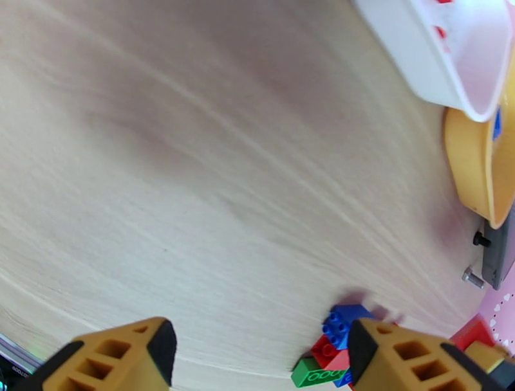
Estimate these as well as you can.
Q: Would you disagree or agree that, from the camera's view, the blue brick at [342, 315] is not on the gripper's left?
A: Agree
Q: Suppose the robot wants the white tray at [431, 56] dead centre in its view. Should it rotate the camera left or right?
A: Right
